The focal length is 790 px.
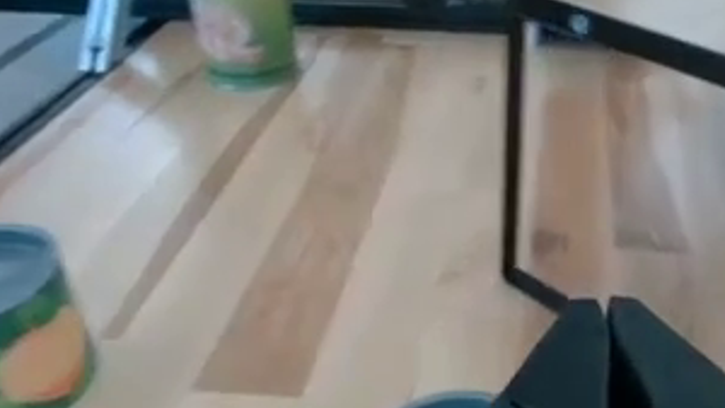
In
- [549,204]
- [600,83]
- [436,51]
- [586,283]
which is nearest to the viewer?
[586,283]

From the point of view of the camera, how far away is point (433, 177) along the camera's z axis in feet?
1.538

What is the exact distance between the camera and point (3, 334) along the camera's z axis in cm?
31.2

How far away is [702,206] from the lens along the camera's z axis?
16.39 inches

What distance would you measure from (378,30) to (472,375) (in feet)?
1.315

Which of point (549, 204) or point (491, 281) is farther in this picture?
point (549, 204)

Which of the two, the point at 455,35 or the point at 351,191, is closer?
the point at 351,191

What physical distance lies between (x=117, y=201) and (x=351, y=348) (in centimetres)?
18.9

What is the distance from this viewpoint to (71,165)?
51.3cm

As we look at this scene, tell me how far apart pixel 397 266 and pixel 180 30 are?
1.252 ft

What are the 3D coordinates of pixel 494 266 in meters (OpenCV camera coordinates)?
(0.067, 0.032, 0.393)

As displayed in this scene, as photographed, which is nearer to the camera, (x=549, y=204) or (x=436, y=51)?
(x=549, y=204)

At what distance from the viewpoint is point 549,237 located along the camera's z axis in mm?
407

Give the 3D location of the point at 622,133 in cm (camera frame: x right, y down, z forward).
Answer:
(16.9, -4.6, 49.2)

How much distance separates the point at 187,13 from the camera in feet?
2.316

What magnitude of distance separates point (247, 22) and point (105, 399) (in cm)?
29.8

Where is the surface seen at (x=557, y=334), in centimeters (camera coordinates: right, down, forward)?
(2.2, 1.5, 8.8)

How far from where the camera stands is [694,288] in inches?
14.22

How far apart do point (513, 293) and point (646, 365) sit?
0.985 feet

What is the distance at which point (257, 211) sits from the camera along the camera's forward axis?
45.2 cm

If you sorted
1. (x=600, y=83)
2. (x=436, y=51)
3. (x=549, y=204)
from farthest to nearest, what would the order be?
(x=436, y=51)
(x=600, y=83)
(x=549, y=204)

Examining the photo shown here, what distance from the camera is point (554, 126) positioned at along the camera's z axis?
1.668ft
